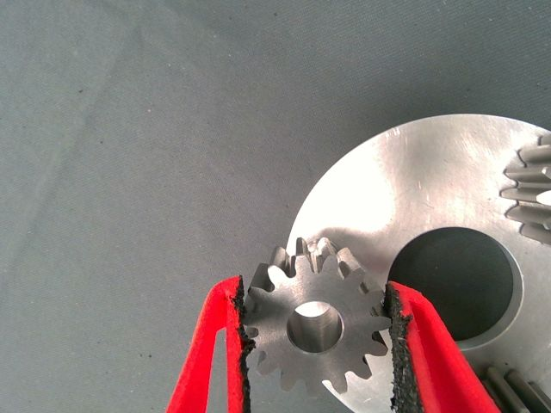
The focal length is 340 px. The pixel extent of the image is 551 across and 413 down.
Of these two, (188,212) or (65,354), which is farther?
(65,354)

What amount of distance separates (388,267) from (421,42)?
3.54 inches

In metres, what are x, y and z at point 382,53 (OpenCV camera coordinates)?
(0.041, -0.063, 0.134)

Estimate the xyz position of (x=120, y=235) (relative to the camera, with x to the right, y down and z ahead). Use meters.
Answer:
(-0.078, 0.012, 0.162)

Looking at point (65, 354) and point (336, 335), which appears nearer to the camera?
point (336, 335)

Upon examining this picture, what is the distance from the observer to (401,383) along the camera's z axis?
3.06 inches

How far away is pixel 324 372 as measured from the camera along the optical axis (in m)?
0.09

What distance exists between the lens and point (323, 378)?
0.09 metres

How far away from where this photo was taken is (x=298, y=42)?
0.454 feet

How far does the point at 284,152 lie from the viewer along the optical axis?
14.4cm

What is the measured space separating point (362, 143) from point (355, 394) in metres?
0.11

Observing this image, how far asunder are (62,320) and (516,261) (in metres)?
0.21

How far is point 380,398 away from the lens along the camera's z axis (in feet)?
0.46

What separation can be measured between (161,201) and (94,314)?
0.07m

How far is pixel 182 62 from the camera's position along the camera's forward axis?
0.484ft

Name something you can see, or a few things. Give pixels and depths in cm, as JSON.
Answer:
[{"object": "planetary gear", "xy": [315, 322], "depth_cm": 10.1}, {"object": "round silver carrier disc", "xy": [405, 189], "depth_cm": 13.0}]

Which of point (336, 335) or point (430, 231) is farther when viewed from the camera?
point (430, 231)

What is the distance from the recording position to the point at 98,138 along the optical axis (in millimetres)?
159
